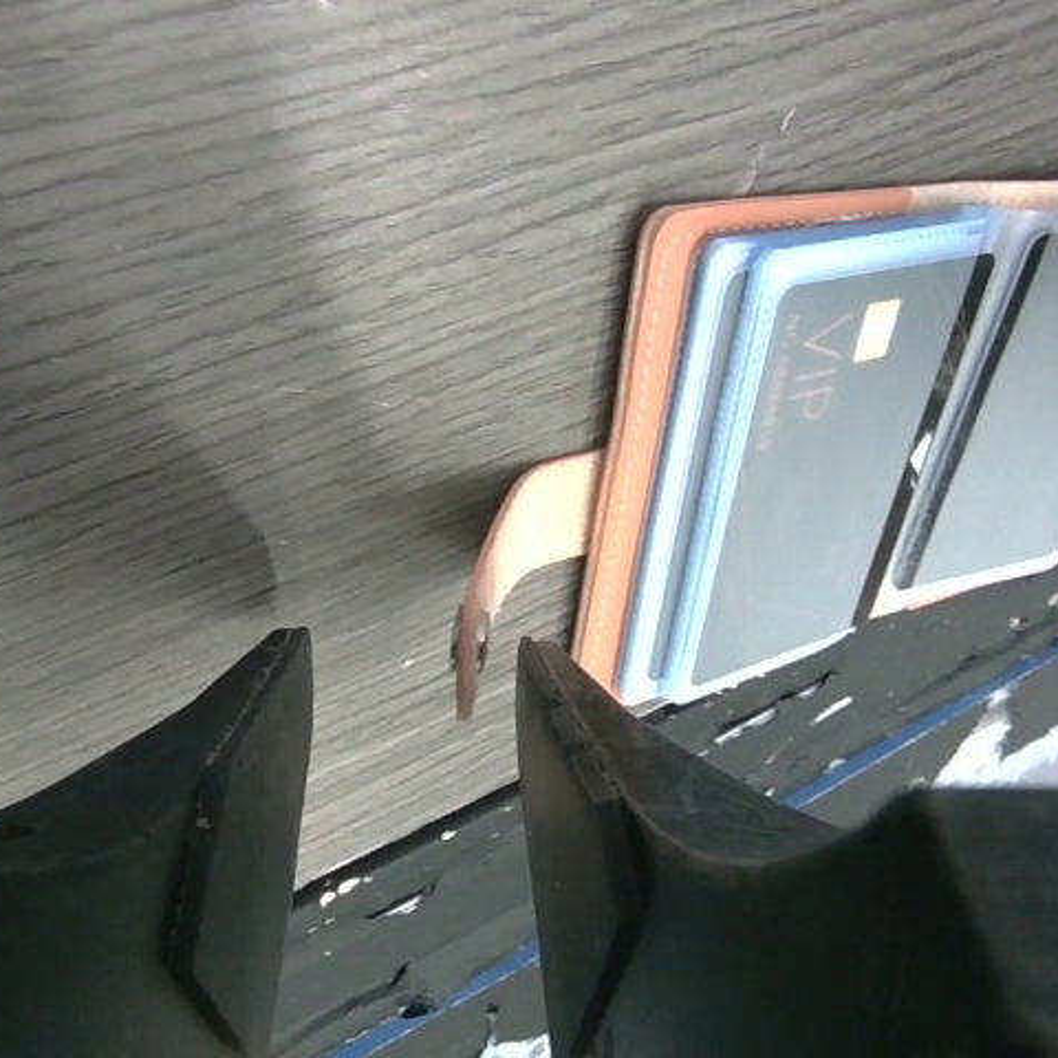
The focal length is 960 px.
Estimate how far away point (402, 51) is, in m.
0.118
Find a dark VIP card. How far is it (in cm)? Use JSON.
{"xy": [869, 329], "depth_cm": 16.7}
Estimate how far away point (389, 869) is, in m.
0.204
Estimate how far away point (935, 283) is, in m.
0.169
